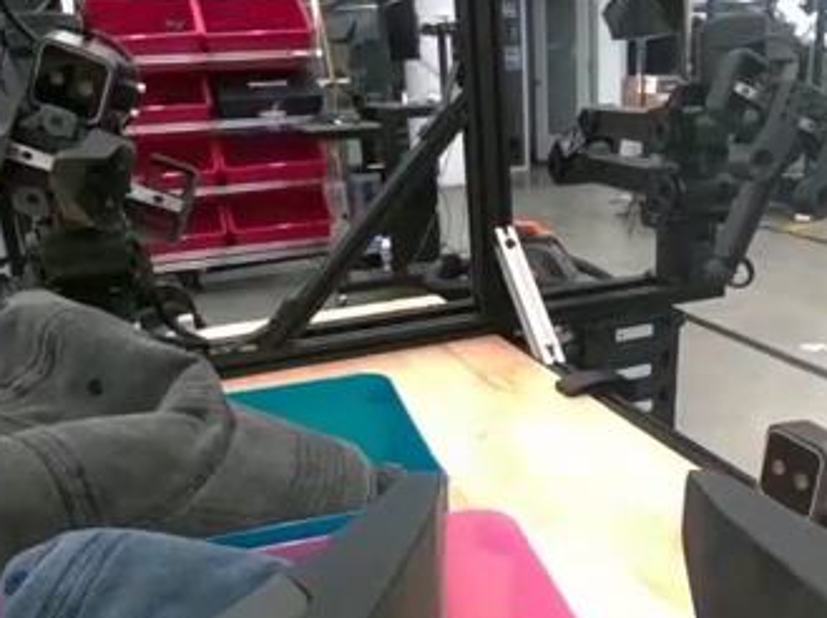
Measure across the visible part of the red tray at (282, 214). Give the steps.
Real size ~ 45.1 cm
Edge pixels: (227, 220), (327, 210)
Size in the image = sqrt((327 - 227)**2 + (220 - 210)**2) = 100 px
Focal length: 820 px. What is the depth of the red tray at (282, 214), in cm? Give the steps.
Depth = focal length * real size / size in the image = 820 * 45.1 / 100 = 369.8 cm
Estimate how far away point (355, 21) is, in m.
4.31
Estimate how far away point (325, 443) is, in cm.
43.6
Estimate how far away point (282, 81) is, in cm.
376.9
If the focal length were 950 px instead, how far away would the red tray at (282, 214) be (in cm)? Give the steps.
Depth = focal length * real size / size in the image = 950 * 45.1 / 100 = 428.4 cm
